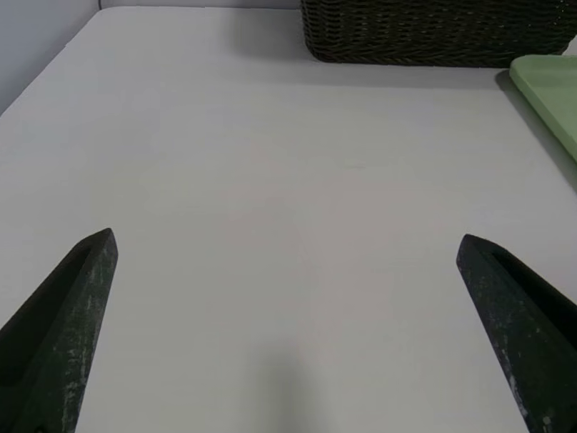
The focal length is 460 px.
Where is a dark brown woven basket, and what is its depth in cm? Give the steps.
Position in the image: (420, 33)
Edges: (305, 33), (576, 33)
Size in the image = 576 - 305 = 271 px
Real size ≈ 23.6 cm
Distance = focal length * real size / size in the image = 460 * 23.6 / 271 = 40.1 cm
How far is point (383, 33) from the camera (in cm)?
40.7
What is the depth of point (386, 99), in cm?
38.4
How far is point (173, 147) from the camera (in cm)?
32.9
